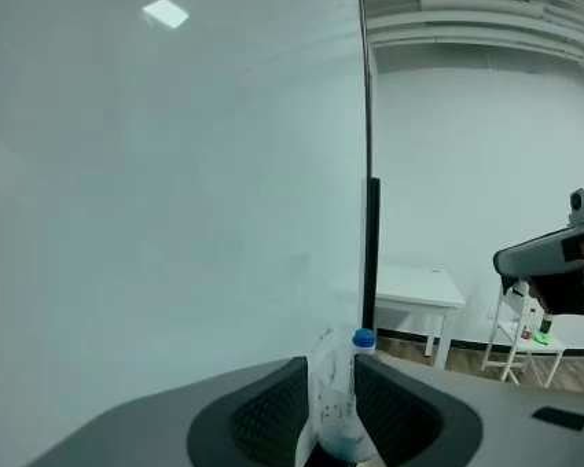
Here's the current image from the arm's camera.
For this image, is the spot at [212, 309] less than 10 cm away from the camera?
Yes

Does the spot at [232, 286] lie farther from the camera than the spot at [312, 245]?
No

Between the spot at [297, 236] and the spot at [275, 225], which is nearer the lens?
spot at [275, 225]

Could you tell me how far apart the spot at [212, 309] and the spot at [297, 236] really are, in cm?
7.7

How do the spot at [483, 334] and the spot at [176, 239] compare, which is closer to the camera?
spot at [176, 239]

I need the actual distance from the spot at [232, 286] to the spot at [483, 334], not the on-screen one. Give it in cm.
220.1

